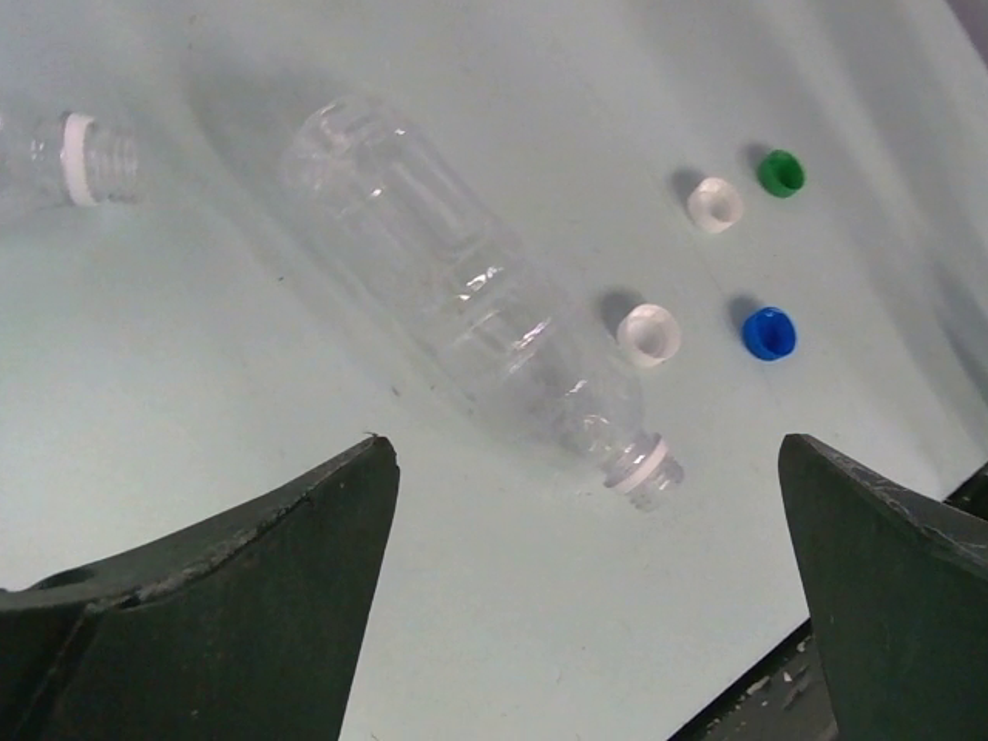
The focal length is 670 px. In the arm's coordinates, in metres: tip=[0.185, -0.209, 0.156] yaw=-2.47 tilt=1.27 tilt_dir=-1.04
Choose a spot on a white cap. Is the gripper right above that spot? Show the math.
White cap: at (649, 338)
Going straight down, the gripper lands at: (436, 528)
Error right in the image: about 0.102 m
Error up in the image: about 0.103 m
Image right, in the arm's axes = (cos(yaw), sin(yaw)) = (cos(-2.47), sin(-2.47)) = (-0.783, -0.622)
Image up, in the arm's axes = (-sin(yaw), cos(yaw)) = (0.622, -0.783)
Move = error right * image right + error up * image up = 0.102 * (-0.783, -0.622) + 0.103 * (0.622, -0.783) = (-0.016, -0.144) m
Target = tip + move = (0.185, -0.209) + (-0.016, -0.144) = (0.169, -0.353) m
Length of the move = sqrt((-0.016)^2 + (-0.144)^2) = 0.145 m
Lined up (within 0.02 m)? 0.145 >= 0.02, so no
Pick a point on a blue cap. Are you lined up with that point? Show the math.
Blue cap: at (768, 328)
Going straight down, the gripper lands at: (436, 528)
Error right in the image: about 0.184 m
Error up in the image: about 0.124 m
Image right, in the arm's axes = (cos(yaw), sin(yaw)) = (cos(-2.47), sin(-2.47)) = (-0.783, -0.622)
Image up, in the arm's axes = (-sin(yaw), cos(yaw)) = (0.622, -0.783)
Move = error right * image right + error up * image up = 0.184 * (-0.783, -0.622) + 0.124 * (0.622, -0.783) = (-0.067, -0.212) m
Target = tip + move = (0.185, -0.209) + (-0.067, -0.212) = (0.118, -0.421) m
Length of the move = sqrt((-0.067)^2 + (-0.212)^2) = 0.222 m
Lined up (within 0.02 m)? 0.222 >= 0.02, so no
